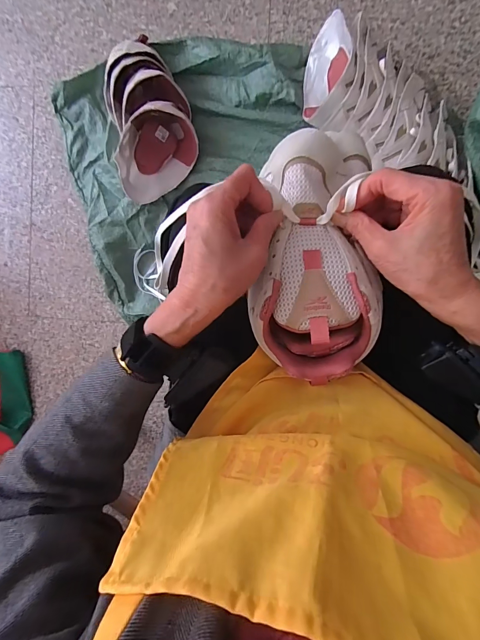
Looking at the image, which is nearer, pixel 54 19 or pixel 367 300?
pixel 367 300

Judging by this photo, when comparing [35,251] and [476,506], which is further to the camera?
[35,251]

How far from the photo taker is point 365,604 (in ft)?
0.51

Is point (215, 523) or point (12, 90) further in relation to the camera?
point (12, 90)

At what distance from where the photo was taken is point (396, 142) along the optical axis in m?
0.58

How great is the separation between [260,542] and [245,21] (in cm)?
94.2

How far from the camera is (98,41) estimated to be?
2.405ft

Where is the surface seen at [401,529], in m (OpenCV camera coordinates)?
(0.101, 0.131, 0.197)

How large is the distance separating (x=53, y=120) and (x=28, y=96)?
8.9cm

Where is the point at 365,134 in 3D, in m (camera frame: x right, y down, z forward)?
(0.237, -0.351, 0.595)

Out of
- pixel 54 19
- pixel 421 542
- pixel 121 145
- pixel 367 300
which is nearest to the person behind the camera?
pixel 421 542

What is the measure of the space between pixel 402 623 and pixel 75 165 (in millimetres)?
936

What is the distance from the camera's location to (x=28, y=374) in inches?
33.00

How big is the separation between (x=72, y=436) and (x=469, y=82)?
93.5cm

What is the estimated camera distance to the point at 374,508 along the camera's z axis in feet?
0.69

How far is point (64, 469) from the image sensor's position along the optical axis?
0.792ft

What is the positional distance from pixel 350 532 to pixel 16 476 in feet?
0.78

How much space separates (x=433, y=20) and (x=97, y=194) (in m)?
0.81

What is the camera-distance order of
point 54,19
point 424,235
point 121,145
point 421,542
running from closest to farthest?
point 421,542, point 424,235, point 121,145, point 54,19

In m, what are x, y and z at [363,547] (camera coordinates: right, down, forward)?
(0.071, 0.131, 0.182)

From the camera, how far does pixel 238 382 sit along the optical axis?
33.6 cm

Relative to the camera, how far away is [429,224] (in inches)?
9.34

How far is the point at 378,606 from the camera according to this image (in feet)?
0.51
